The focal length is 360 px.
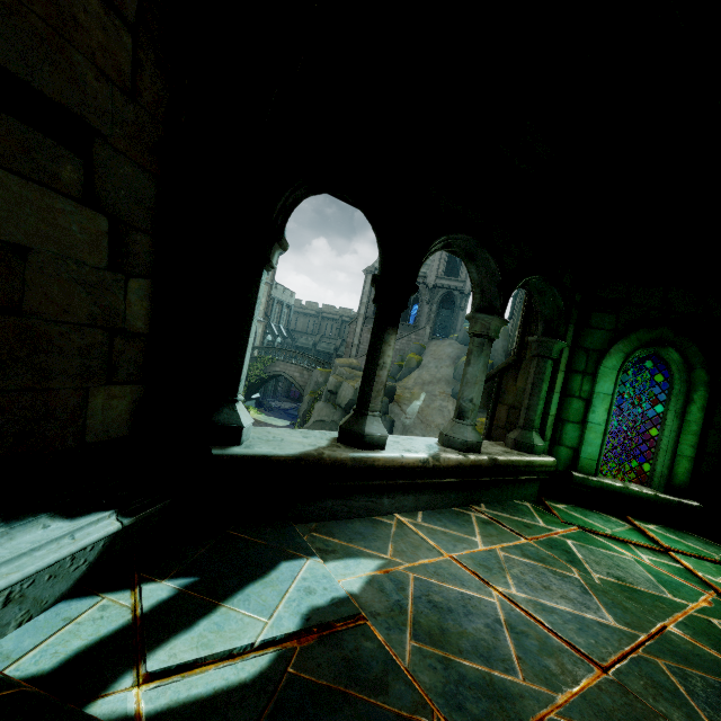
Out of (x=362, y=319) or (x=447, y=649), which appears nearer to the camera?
(x=447, y=649)

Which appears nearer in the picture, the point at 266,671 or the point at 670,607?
the point at 266,671

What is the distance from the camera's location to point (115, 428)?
2193 mm

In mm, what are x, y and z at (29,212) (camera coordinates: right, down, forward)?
(-1473, -660, 1605)

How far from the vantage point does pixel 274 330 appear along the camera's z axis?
164 ft

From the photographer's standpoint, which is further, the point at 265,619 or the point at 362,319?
the point at 362,319

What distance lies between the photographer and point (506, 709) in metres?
1.62

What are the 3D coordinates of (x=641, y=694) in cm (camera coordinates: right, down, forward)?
(146, 174, 188)

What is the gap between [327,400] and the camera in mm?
29625

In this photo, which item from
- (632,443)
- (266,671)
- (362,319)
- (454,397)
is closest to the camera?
(266,671)

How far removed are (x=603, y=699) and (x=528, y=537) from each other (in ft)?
5.95

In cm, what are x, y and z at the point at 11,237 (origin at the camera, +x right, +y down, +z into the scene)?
(-150, -53, 155)

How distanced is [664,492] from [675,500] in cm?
16

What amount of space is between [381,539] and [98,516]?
1981 mm

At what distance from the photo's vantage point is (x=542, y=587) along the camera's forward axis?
2.68 m

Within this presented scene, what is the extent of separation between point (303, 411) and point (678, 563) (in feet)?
103

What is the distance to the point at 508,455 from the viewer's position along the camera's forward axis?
14.0ft

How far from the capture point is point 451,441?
396cm

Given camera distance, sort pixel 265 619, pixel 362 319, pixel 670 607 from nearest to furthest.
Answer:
pixel 265 619 < pixel 670 607 < pixel 362 319

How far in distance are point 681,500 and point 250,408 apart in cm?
3989

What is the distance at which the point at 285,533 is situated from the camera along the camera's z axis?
265 centimetres

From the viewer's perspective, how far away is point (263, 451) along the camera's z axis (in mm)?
2541

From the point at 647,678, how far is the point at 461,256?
3.42 meters
